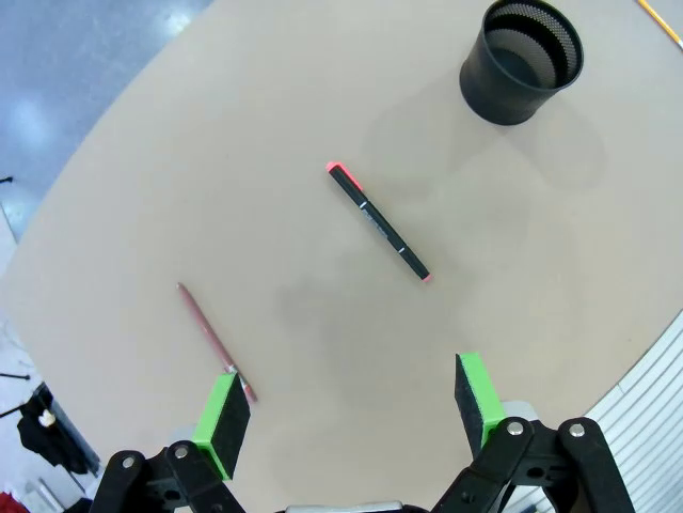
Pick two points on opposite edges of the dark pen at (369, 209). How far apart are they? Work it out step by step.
Physical size ≈ 13.5 cm
Opposite edges: (330, 163), (428, 279)
Size in the image = √((428 − 330)² + (279 − 163)²) = 152 px
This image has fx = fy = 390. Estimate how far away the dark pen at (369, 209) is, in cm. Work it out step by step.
Depth = focal length × physical size ÷ size in the image = 390 × 13.5 ÷ 152 = 34.6 cm
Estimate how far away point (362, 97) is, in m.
0.34
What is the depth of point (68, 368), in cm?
40.4
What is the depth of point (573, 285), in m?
0.33
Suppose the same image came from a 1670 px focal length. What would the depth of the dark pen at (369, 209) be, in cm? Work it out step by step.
Depth = focal length × physical size ÷ size in the image = 1670 × 13.5 ÷ 152 = 148.3 cm
